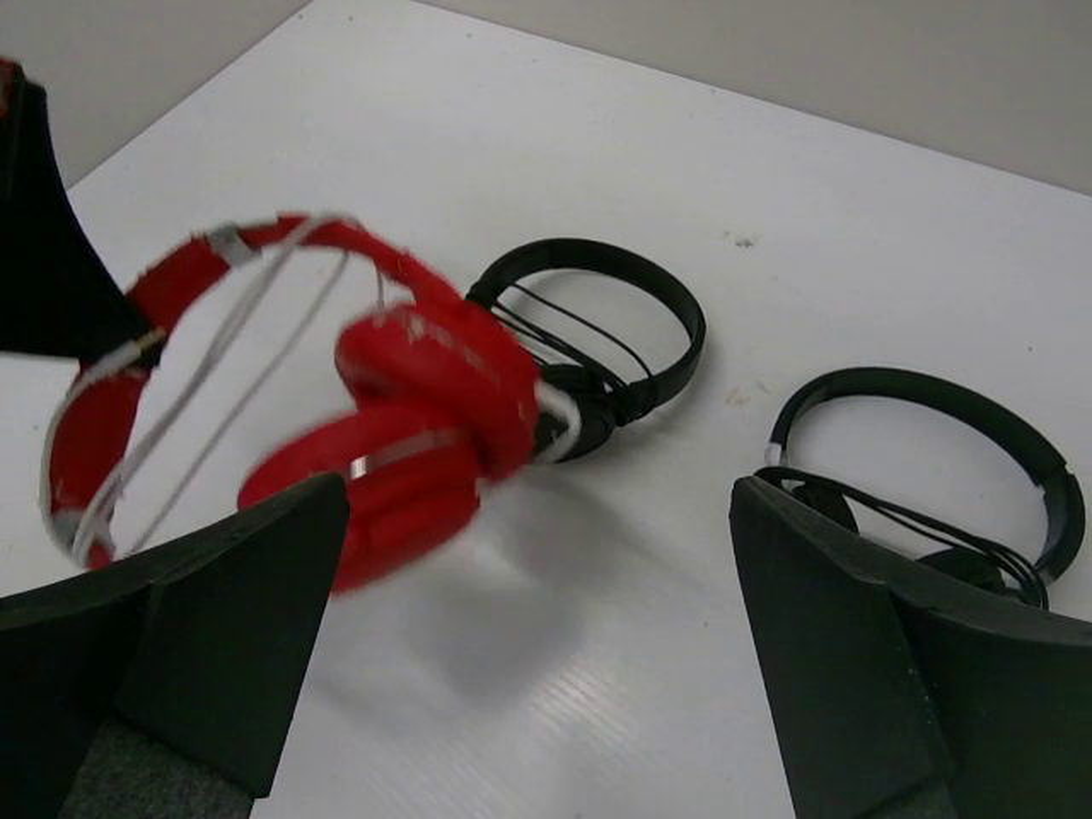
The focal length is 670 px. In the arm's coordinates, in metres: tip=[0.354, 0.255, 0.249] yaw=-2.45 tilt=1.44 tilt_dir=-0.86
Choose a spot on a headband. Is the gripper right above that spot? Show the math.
Headband: at (1045, 464)
Going straight down, the gripper lands at: (622, 681)
Offset right in the image ≈ 0.229 m
Offset up in the image ≈ 0.098 m
Image right, in the arm's axes = (cos(yaw), sin(yaw)) = (cos(-2.45), sin(-2.45)) = (-0.770, -0.638)
Image up, in the arm's axes = (-sin(yaw), cos(yaw)) = (0.638, -0.770)
Move = offset right * image right + offset up * image up = 0.229 * (-0.770, -0.638) + 0.098 * (0.638, -0.770) = (-0.114, -0.222) m
New position = tip + move = (0.354, 0.255) + (-0.114, -0.222) = (0.240, 0.033) m
Length of the move = sqrt((-0.114)^2 + (-0.222)^2) = 0.250 m
Lined up (within 0.02 m)? 0.250 >= 0.02, so no
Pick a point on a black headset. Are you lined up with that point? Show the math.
Black headset: at (608, 401)
Going straight down, the gripper lands at: (622, 681)
Offset right in the image ≈ 0.003 m
Offset up in the image ≈ 0.137 m
Image right, in the arm's axes = (cos(yaw), sin(yaw)) = (cos(-2.45), sin(-2.45)) = (-0.770, -0.638)
Image up, in the arm's axes = (-sin(yaw), cos(yaw)) = (0.638, -0.770)
Move = offset right * image right + offset up * image up = 0.003 * (-0.770, -0.638) + 0.137 * (0.638, -0.770) = (0.085, -0.107) m
New position = tip + move = (0.354, 0.255) + (0.085, -0.107) = (0.439, 0.148) m
Length of the move = sqrt(0.085^2 + (-0.107)^2) = 0.137 m
Lined up (within 0.02 m)? 0.137 >= 0.02, so no
